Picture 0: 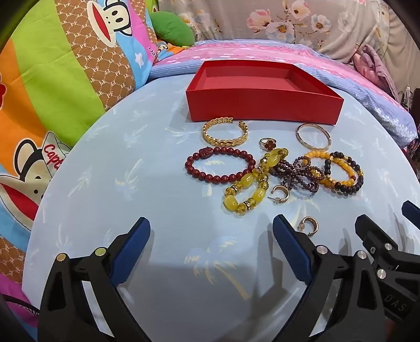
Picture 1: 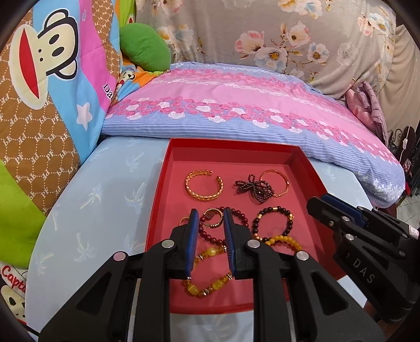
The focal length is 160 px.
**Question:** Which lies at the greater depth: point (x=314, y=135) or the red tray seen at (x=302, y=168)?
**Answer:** point (x=314, y=135)

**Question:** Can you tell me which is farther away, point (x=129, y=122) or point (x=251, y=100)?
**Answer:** point (x=251, y=100)

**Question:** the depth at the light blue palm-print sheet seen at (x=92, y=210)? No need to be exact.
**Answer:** 20 cm

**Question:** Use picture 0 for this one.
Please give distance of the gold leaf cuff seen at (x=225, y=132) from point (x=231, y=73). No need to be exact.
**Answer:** 26 cm

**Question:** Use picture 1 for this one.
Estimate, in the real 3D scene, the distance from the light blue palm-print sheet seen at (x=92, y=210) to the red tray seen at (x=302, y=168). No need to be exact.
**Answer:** 36 cm

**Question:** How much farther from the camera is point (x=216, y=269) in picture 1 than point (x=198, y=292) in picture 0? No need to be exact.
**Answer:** 7 cm

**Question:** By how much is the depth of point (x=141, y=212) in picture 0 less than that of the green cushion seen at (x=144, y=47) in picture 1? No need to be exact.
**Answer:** 39 cm

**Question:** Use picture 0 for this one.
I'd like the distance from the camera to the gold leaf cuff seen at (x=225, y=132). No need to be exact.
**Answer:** 21 cm

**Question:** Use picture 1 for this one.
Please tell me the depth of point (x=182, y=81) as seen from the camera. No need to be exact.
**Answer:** 56 cm

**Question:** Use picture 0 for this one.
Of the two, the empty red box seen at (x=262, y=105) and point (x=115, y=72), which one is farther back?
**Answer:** point (x=115, y=72)

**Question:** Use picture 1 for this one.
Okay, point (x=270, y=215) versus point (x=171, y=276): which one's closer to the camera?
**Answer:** point (x=171, y=276)

